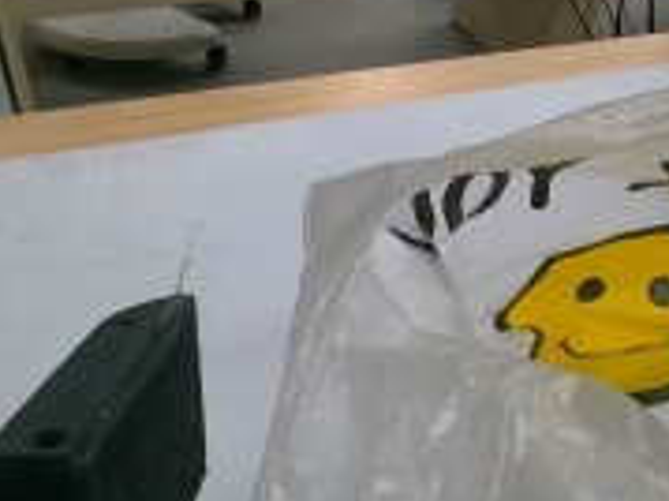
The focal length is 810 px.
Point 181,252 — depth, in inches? 14.9 inches.
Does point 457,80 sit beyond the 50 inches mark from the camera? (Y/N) N.
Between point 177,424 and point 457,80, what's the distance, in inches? 19.1 inches.
